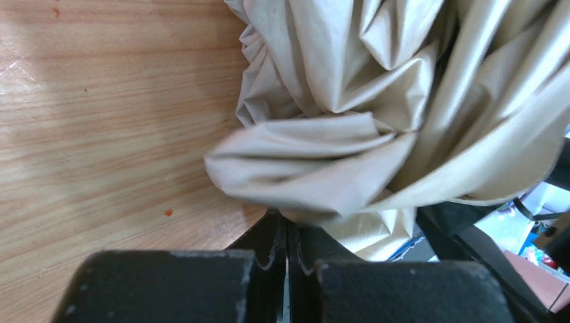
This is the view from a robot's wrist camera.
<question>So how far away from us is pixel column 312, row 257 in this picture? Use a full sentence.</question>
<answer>Pixel column 312, row 257 appears at a camera distance of 7.4 centimeters.</answer>
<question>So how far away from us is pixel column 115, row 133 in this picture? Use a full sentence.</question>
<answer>Pixel column 115, row 133 appears at a camera distance of 9.5 centimeters.</answer>
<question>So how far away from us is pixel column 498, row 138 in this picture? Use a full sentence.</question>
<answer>Pixel column 498, row 138 appears at a camera distance of 8.3 centimeters.</answer>
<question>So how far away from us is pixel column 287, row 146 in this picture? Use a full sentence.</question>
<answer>Pixel column 287, row 146 appears at a camera distance of 8.3 centimeters.</answer>
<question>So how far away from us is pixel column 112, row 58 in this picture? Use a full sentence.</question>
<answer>Pixel column 112, row 58 appears at a camera distance of 8.6 centimeters.</answer>
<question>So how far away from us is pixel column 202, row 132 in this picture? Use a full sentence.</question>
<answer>Pixel column 202, row 132 appears at a camera distance of 11.3 centimeters.</answer>
